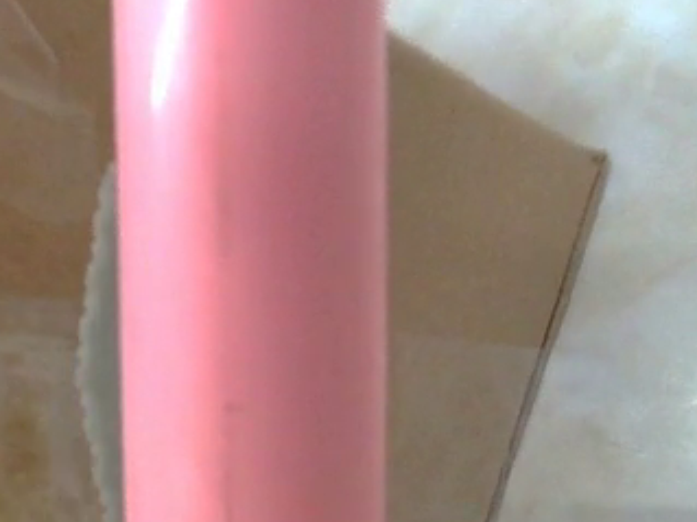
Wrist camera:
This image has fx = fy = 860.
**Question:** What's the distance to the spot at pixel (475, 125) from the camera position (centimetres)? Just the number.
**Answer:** 14.6

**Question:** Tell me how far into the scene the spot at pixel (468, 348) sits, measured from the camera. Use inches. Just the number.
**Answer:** 6.4

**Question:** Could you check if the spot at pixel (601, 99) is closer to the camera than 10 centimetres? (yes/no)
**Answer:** no

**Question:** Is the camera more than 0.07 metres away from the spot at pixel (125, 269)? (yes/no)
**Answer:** no

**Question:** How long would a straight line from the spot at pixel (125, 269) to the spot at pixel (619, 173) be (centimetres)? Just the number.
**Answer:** 15.2

